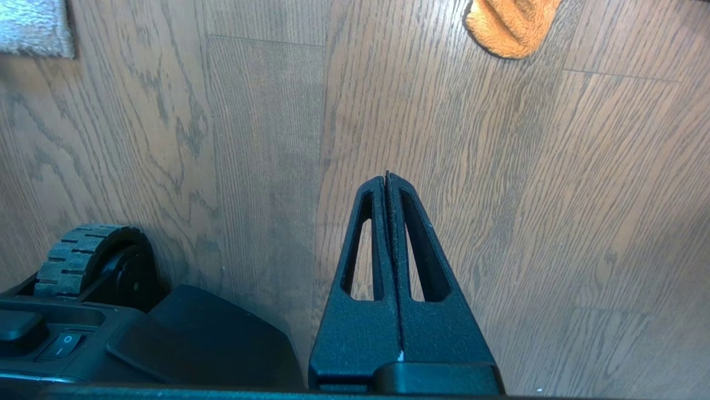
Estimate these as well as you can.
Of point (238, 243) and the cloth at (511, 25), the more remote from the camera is point (238, 243).
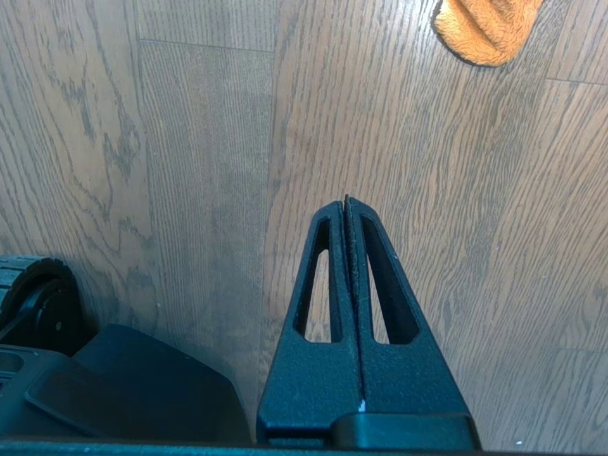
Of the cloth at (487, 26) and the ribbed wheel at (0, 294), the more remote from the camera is the ribbed wheel.
